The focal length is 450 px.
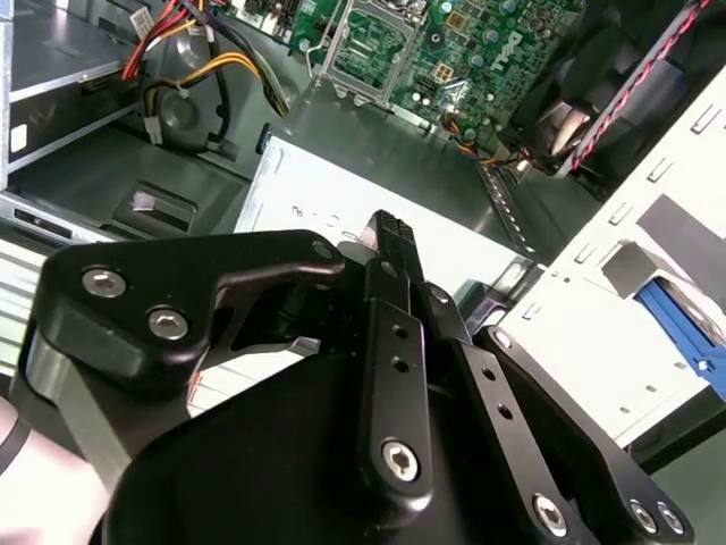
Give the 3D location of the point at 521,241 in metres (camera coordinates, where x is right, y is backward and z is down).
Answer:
(0.084, -0.235, -0.015)

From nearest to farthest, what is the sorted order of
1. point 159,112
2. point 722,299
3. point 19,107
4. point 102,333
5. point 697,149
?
point 102,333 < point 697,149 < point 19,107 < point 722,299 < point 159,112

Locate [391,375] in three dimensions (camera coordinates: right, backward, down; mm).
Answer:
(5, -80, 19)

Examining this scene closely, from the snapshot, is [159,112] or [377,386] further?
[159,112]

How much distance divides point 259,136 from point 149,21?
102mm

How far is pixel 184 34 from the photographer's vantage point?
308 millimetres

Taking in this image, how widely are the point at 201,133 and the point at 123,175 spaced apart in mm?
79

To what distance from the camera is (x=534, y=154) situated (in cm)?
22.1

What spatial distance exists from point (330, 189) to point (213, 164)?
0.618 feet

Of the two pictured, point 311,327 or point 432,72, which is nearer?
point 311,327

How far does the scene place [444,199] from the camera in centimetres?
23.1

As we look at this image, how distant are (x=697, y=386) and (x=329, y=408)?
55.3 cm

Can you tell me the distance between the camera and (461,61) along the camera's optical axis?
0.300 meters

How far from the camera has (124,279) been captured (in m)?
0.075

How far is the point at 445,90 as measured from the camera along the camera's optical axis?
0.309 meters

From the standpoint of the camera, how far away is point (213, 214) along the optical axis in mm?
300

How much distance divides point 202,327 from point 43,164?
9.86 inches

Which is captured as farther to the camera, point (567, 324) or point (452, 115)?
point (567, 324)

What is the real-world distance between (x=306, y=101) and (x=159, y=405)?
8.57 inches

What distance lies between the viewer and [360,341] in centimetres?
9.4

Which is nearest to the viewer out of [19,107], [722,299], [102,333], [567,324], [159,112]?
[102,333]

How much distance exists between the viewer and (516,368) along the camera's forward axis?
0.110m

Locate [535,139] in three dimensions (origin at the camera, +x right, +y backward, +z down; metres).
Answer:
(0.095, -0.242, -0.071)
